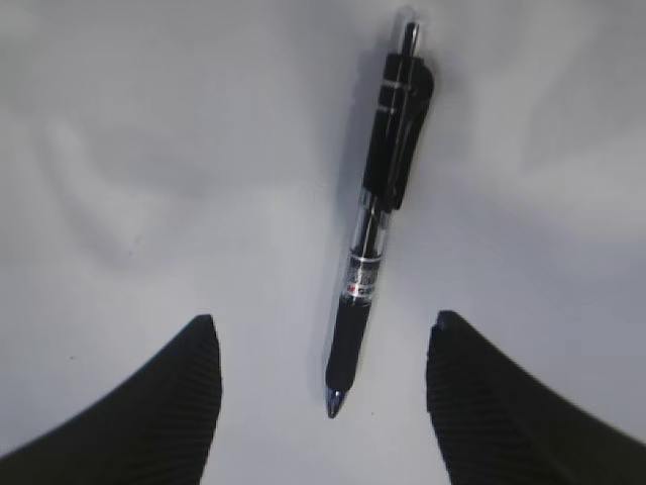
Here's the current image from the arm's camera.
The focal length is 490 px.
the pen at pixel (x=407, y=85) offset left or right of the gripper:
right 27 millimetres
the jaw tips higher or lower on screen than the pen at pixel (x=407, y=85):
lower
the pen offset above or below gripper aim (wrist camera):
up 50 millimetres
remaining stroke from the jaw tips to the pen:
50 millimetres
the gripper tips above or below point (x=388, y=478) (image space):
above
